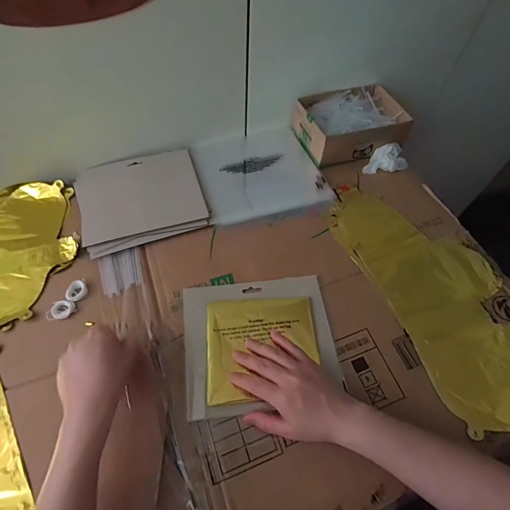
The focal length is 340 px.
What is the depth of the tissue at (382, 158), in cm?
64.2
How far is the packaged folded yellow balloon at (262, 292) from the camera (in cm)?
45.1
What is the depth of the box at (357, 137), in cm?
66.7
